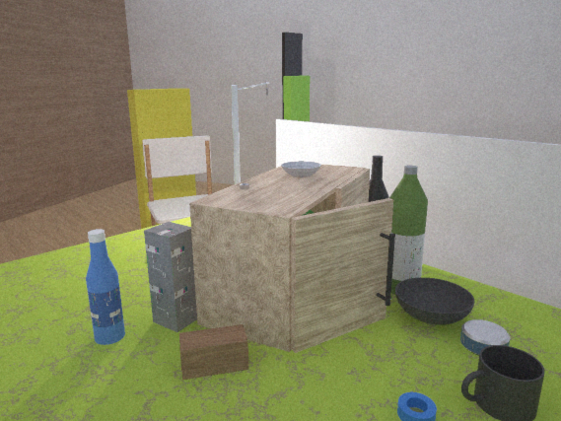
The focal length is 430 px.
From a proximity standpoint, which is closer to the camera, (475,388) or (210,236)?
(475,388)

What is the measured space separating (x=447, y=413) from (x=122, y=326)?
0.625m

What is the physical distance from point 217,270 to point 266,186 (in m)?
0.230

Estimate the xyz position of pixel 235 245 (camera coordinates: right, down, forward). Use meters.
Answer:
(-0.088, 0.069, 0.832)

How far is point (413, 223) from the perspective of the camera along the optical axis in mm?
999

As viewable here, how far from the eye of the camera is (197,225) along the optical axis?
0.860 m

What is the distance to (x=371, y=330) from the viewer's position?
912 millimetres

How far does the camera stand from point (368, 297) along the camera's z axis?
0.906 meters

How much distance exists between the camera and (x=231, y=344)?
76.7 centimetres

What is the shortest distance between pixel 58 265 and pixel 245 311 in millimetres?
678

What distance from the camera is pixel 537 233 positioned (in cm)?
120.0

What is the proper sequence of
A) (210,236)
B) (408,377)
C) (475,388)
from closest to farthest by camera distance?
1. (475,388)
2. (408,377)
3. (210,236)

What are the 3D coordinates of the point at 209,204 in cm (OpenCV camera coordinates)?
(-14.1, -1.2, 84.8)

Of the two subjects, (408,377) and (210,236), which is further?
(210,236)

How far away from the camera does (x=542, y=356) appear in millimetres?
830

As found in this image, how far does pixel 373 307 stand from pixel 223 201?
0.388 m

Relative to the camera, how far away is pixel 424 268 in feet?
3.947

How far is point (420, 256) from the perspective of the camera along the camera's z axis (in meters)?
1.036

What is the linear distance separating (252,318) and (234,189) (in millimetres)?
284

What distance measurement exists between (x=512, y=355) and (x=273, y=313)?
41.5 cm

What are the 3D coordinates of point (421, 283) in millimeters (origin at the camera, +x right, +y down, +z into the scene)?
(335, 173, 1032)

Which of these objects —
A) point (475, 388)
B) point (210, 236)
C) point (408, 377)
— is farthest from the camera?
point (210, 236)
